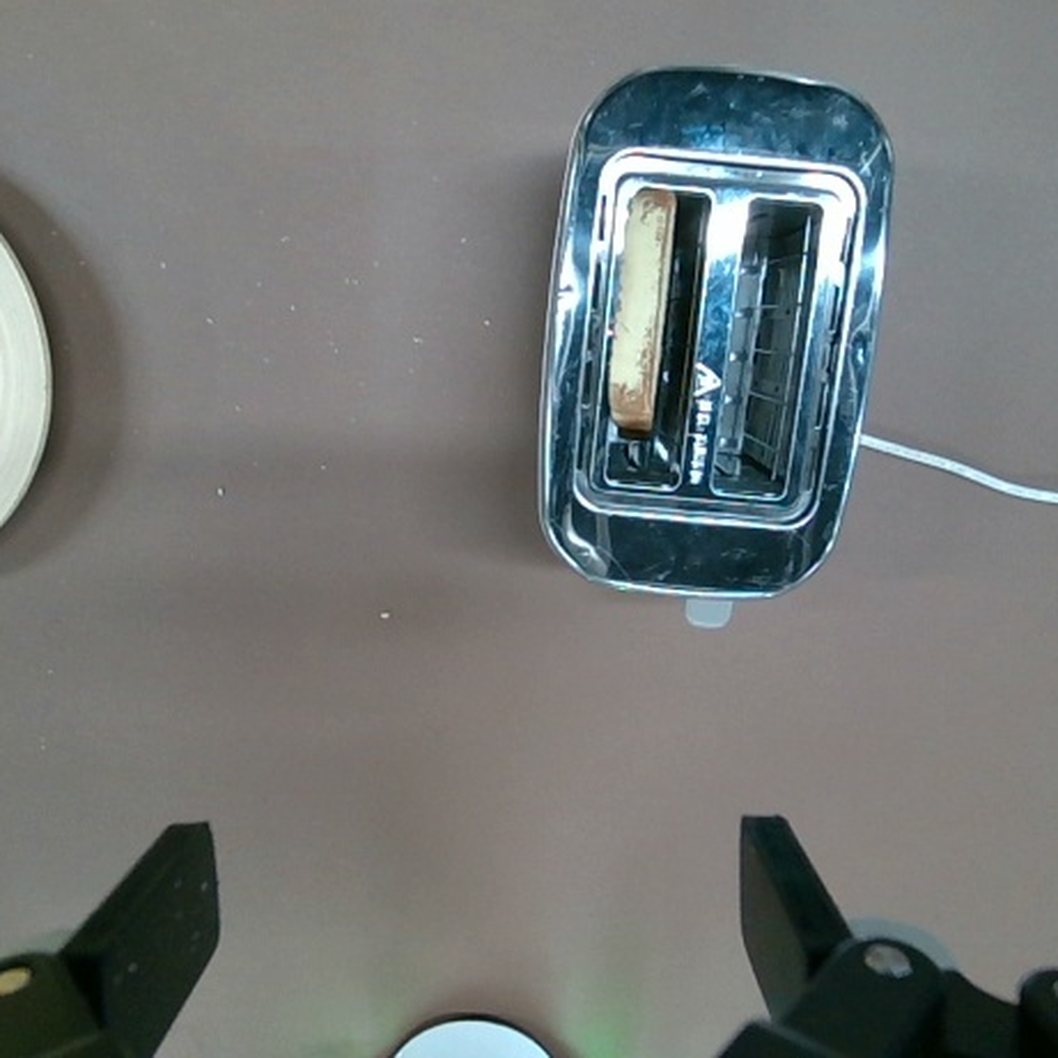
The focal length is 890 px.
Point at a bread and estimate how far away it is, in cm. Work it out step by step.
Location: (643, 306)
Edges: (626, 430), (654, 191)
Size in the image = sqrt((654 - 626)**2 + (430 - 191)**2) = 241 px
True size ~ 11.1 cm
Depth = focal length * true size / size in the image = 890 * 11.1 / 241 = 41.0 cm
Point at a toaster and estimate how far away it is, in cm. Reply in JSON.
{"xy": [717, 425], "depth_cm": 42.9}
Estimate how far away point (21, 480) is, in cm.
60.4
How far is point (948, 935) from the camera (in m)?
0.680
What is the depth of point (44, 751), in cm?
66.0
